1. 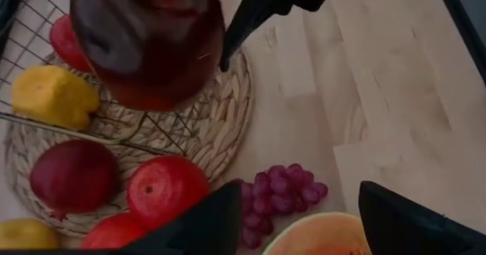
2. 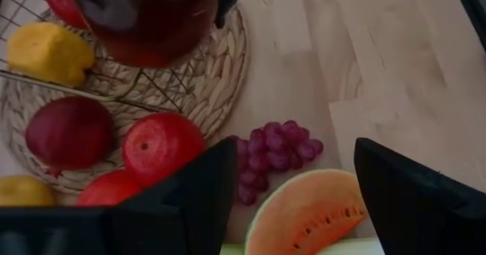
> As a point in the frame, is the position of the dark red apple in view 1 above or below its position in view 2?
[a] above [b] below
b
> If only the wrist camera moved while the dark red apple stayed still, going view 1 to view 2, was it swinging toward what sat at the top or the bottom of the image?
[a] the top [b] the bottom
b
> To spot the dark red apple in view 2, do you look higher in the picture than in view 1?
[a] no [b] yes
b
